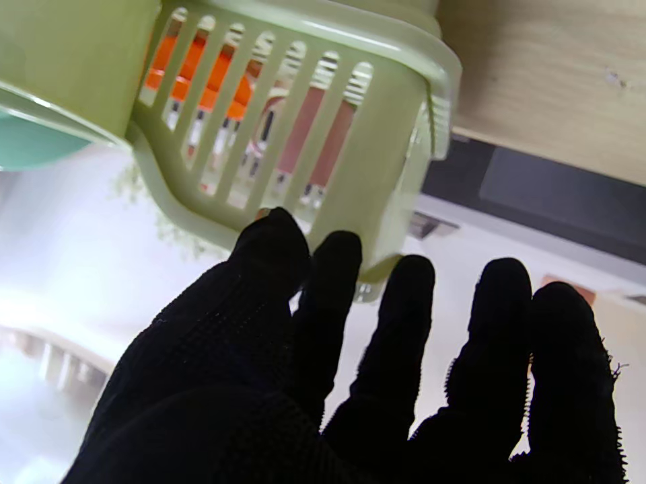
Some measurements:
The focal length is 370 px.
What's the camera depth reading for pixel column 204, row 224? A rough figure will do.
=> 211mm
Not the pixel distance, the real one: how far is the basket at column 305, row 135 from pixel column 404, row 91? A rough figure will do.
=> 60mm
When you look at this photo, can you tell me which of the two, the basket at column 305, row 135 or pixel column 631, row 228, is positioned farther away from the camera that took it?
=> pixel column 631, row 228
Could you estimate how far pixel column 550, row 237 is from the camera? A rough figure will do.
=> 527mm
